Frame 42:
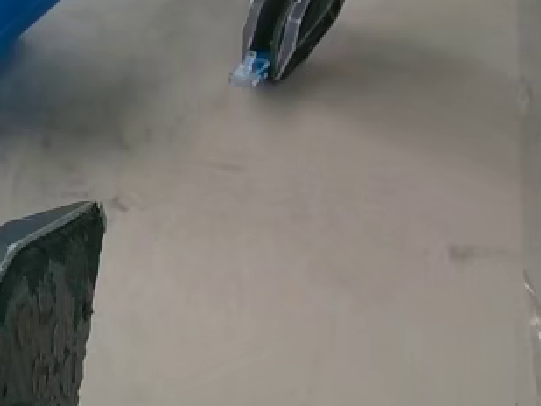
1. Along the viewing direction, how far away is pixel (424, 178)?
28.2 centimetres
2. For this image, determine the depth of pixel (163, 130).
28.0 centimetres
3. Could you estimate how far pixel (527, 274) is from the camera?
25.4 centimetres
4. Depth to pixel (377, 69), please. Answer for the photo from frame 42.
32.8 centimetres
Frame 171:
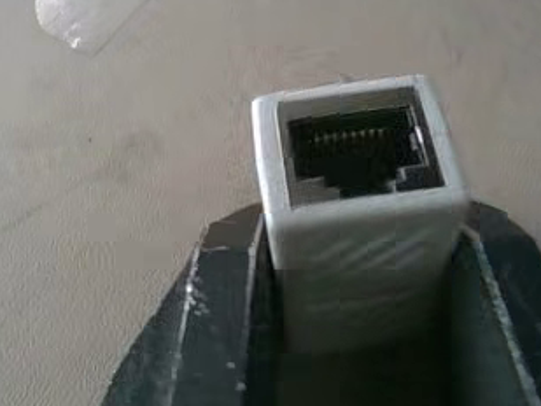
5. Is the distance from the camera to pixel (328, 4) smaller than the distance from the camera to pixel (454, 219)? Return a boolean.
false
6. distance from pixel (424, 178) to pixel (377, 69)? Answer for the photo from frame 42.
7.1 centimetres
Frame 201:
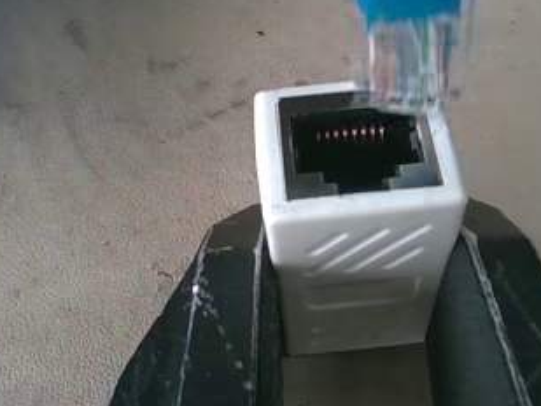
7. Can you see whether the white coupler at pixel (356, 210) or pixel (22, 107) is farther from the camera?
pixel (22, 107)
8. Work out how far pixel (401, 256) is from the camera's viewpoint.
7.6 centimetres
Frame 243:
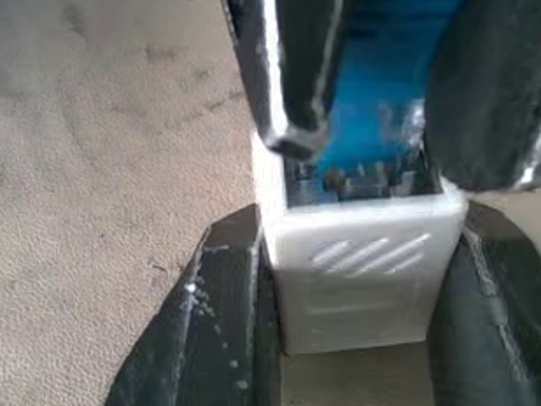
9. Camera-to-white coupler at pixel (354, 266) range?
8.5 centimetres
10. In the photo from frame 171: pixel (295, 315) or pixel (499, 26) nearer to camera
pixel (295, 315)
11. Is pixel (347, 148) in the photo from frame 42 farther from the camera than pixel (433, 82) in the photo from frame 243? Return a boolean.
true
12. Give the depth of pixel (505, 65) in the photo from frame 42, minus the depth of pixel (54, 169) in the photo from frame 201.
23.8 centimetres
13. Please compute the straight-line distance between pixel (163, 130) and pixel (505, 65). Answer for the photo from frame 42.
17.9 centimetres
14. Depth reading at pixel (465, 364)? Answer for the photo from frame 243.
8.2 centimetres
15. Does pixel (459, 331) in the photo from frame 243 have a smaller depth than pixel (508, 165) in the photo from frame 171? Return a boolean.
true
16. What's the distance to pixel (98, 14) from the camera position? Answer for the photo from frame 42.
32.3 centimetres
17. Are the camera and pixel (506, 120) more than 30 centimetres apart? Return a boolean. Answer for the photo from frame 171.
false
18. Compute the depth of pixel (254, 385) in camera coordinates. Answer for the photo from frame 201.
6.1 centimetres
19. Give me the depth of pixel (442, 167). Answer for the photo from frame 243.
6.6 centimetres
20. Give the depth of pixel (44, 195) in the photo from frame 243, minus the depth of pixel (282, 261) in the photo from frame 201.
2.8 centimetres
